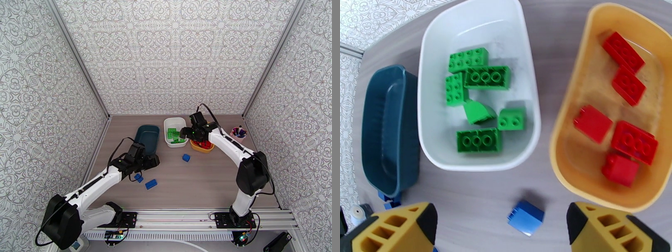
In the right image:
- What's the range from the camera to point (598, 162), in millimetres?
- The camera is 206 millimetres from point (598, 162).
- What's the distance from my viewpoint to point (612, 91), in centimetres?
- Point (612, 91) sits about 20.1 centimetres away.
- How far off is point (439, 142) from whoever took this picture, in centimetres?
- 24.1 centimetres.
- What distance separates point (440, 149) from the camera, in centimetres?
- The depth is 23.2 centimetres.
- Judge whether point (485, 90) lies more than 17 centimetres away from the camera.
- Yes.
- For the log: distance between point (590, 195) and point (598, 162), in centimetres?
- Somewhere around 6.5 centimetres.
